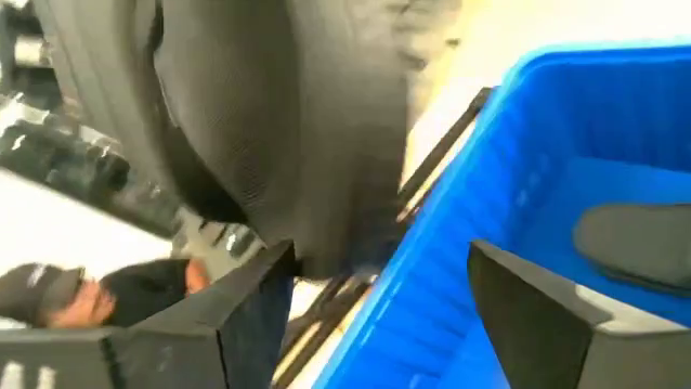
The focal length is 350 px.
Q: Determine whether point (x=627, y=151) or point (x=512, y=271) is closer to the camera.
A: Going with point (x=512, y=271).
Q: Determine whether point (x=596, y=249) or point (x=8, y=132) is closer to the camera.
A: Going with point (x=596, y=249).
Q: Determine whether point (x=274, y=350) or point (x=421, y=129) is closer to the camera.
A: Going with point (x=274, y=350).
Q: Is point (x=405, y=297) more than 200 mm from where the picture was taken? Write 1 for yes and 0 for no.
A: 1
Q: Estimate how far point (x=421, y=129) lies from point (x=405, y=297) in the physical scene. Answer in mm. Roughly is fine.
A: Around 407 mm.
